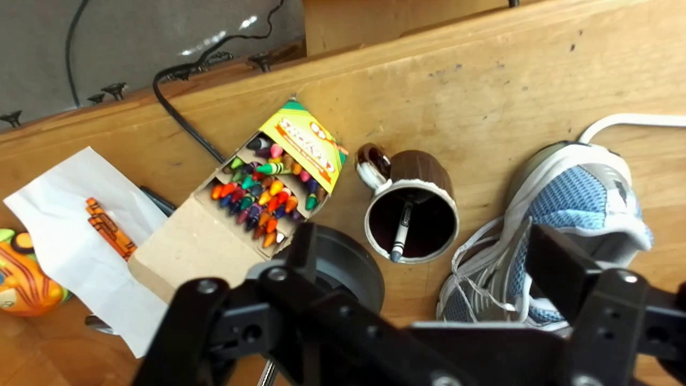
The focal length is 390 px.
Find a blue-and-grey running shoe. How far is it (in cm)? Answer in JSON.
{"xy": [568, 193], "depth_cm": 29.2}
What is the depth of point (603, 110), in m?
0.325
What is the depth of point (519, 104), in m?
0.333
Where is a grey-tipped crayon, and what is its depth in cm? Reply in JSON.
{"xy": [402, 228], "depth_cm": 32.0}
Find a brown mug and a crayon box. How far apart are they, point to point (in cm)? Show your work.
Brown mug: at (421, 166), depth ≈ 31.9 cm
Crayon box: at (308, 139), depth ≈ 33.2 cm
Gap across the image ≈ 9.5 cm
Depth gap = 33.2 − 31.9 = 1.3 cm
Distance = √(gap across the image² + depth gap²) = √(9.5² + 1.3²) = 9.6 cm
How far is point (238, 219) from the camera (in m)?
0.292
